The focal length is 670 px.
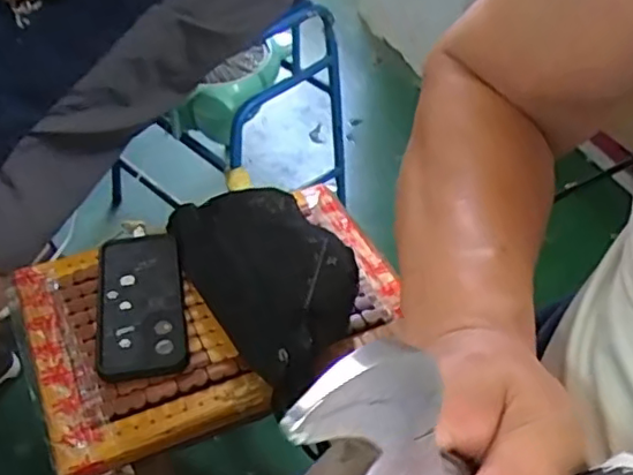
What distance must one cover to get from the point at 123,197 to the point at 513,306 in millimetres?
1237

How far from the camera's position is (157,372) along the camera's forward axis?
55.7 centimetres

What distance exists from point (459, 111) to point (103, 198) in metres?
1.130

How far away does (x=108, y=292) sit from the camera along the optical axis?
0.617 metres

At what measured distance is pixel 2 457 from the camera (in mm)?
1006

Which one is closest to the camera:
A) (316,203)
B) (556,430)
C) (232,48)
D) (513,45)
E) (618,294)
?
(556,430)

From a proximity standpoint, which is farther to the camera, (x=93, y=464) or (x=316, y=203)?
(x=316, y=203)

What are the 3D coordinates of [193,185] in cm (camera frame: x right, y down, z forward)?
(-27.0, -11.3, 144.9)

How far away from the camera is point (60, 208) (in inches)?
37.39

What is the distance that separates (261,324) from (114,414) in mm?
148

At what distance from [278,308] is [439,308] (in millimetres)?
256

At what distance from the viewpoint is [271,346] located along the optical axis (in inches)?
20.74

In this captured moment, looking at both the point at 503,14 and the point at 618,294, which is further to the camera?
the point at 503,14

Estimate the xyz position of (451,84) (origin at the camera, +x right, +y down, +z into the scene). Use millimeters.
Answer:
(72, -82, 374)

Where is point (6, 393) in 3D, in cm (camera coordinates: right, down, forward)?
(-52.7, 26.5, 108.4)

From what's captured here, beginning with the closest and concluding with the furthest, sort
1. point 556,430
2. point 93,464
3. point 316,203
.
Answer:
point 556,430, point 93,464, point 316,203

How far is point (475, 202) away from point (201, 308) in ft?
1.187

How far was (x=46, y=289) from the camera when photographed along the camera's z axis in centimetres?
63.6

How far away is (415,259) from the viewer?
0.319 meters

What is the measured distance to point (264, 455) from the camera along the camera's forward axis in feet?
3.396

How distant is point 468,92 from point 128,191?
3.706ft

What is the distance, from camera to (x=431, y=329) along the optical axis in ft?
0.915

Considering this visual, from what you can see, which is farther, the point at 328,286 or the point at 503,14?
the point at 328,286
